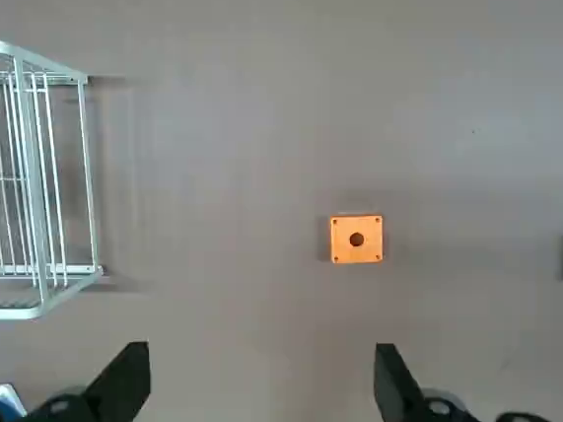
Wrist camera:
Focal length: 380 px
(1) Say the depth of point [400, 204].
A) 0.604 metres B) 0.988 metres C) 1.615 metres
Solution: A
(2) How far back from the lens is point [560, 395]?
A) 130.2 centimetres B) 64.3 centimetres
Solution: B
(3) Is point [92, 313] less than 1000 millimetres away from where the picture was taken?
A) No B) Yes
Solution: B
